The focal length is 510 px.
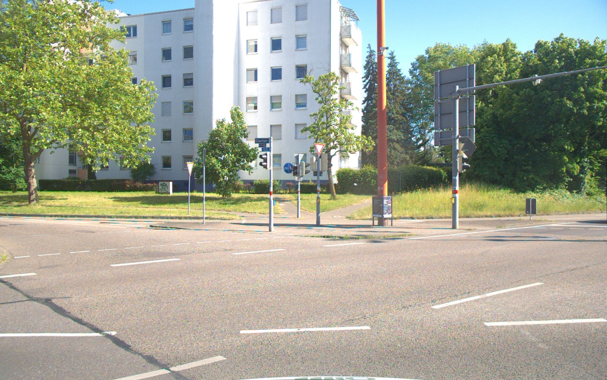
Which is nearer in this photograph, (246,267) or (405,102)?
(246,267)

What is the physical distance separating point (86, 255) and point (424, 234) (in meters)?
11.4

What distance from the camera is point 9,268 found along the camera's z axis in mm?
10957

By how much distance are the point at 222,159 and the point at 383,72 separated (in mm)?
20317

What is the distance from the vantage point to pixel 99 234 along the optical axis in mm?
18070

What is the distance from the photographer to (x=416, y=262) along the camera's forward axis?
11.1 m

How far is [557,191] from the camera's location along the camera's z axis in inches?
1632

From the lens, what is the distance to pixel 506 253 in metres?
12.7

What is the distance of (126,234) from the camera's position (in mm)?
18158

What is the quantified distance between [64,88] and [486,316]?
3196cm

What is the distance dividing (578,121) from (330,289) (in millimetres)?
36210

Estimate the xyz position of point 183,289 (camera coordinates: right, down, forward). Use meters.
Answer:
(-2.07, 1.61, 8.43)

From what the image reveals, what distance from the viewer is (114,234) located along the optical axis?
18.0 metres

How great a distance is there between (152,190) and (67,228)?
30.7m

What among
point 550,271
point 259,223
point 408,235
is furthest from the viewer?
point 259,223

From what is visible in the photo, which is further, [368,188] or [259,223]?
[368,188]

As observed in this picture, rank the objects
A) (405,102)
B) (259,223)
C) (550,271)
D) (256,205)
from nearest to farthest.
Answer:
(550,271), (259,223), (256,205), (405,102)

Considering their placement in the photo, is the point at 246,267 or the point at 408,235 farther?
the point at 408,235

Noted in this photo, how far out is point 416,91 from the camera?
7601 cm

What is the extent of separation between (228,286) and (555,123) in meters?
45.0

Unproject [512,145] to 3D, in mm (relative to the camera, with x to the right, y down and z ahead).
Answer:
(16172, -3092, 40482)

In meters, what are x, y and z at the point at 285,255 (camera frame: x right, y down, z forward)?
(-0.55, 1.61, 12.51)

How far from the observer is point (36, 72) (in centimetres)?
3166
